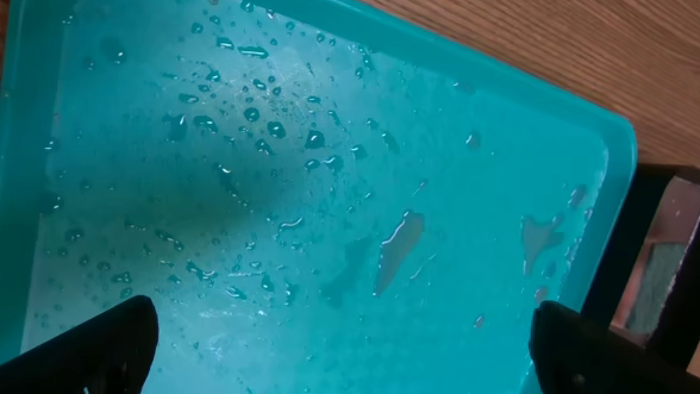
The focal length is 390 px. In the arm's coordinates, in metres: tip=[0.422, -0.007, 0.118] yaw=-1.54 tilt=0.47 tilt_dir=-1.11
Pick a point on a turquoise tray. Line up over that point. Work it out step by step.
Turquoise tray: pixel (277, 166)
Spot straight below the gripper: (246, 188)
Gap right in the picture ≈ 0.016 m
Gap up in the picture ≈ 0.012 m
Picture right, in the arm's axes = (cos(yaw), sin(yaw)) = (cos(-1.54), sin(-1.54)) = (0.031, -1.000)
Picture up, in the arm's axes = (-sin(yaw), cos(yaw)) = (1.000, 0.031)
Move = gap right × picture right + gap up × picture up = 0.016 × (0.031, -1.000) + 0.012 × (1.000, 0.031) = (0.012, -0.016) m
Goal = tip + move = (0.422, -0.007) + (0.012, -0.016) = (0.434, -0.023) m
Length of the move = √(0.012² + (-0.016)²) = 0.02000 m
Lined up before the move (within 0.02 m)? 0.02000 ≥ 0.02, so no
